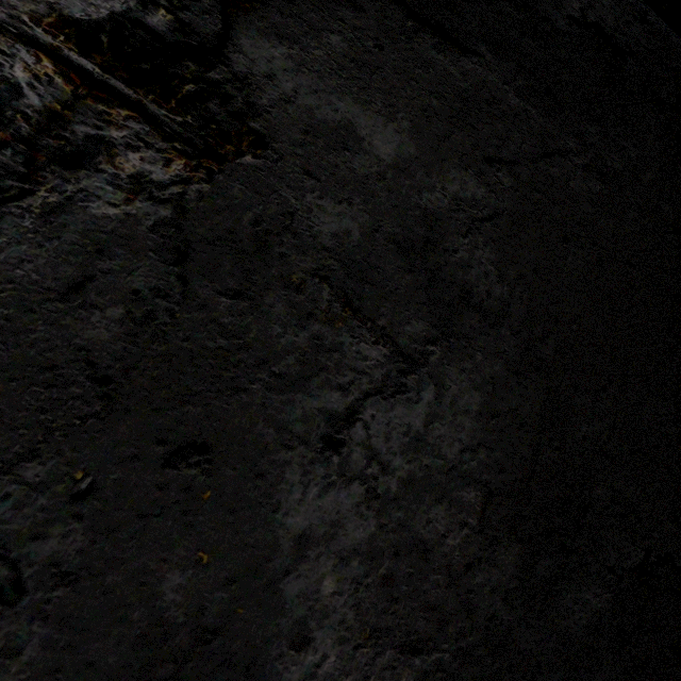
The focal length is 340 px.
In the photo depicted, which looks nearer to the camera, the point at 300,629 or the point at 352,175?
the point at 300,629

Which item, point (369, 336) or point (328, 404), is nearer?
point (328, 404)

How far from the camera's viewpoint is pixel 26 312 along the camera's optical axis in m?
0.92

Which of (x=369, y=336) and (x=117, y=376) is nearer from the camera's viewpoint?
(x=117, y=376)

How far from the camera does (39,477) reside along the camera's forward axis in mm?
863

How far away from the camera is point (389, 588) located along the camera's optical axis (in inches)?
42.8

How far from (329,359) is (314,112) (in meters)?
0.99

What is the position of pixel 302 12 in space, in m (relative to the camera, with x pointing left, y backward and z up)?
(0.16, -1.43, 1.38)

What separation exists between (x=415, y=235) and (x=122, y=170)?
1049 millimetres

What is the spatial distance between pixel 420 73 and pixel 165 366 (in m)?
1.69

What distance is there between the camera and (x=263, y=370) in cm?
109

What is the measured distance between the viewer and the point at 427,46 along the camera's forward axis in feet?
5.37

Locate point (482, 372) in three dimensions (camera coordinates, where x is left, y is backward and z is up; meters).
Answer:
(-0.57, -1.37, -0.13)

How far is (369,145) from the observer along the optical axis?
1.41 m

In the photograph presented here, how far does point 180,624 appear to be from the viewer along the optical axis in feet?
2.94

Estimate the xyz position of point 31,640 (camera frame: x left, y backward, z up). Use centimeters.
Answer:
(73, -80, -70)

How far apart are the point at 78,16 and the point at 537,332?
2.06 metres

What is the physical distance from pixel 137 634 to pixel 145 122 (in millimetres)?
1496

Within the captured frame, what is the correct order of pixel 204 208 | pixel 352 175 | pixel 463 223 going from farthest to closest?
1. pixel 463 223
2. pixel 352 175
3. pixel 204 208

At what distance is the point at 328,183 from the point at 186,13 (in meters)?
0.80

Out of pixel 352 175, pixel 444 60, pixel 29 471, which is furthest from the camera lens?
pixel 444 60

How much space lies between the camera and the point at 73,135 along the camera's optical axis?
1047 millimetres

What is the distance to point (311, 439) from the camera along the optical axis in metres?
1.10
